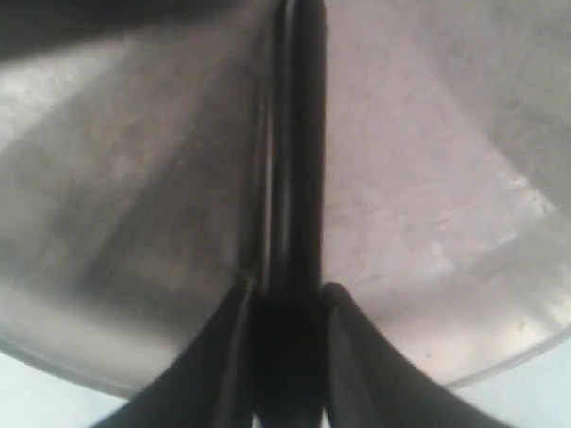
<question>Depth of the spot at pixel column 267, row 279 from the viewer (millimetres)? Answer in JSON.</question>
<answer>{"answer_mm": 107}</answer>
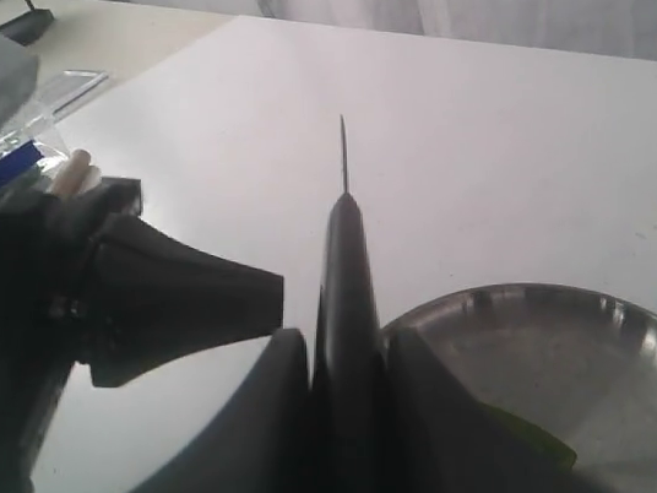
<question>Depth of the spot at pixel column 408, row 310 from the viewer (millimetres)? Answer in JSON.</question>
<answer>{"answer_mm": 477}</answer>
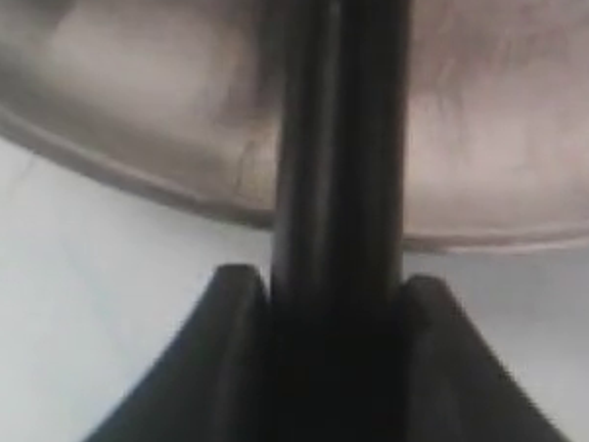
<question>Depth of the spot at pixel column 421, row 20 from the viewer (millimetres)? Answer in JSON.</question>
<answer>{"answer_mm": 139}</answer>
